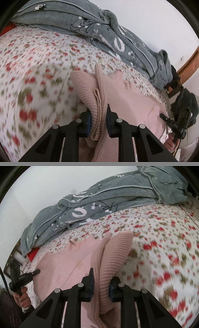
Out of pixel (104, 134) and pixel (98, 22), the one further from the camera is pixel (98, 22).
The range from the camera to pixel (60, 72) is 18.4 centimeters.
Checking pixel (69, 57) against pixel (81, 86), the farther from the camera turns out to be pixel (69, 57).
In this photo, of pixel (152, 98) and pixel (65, 132), the more distant one is pixel (152, 98).
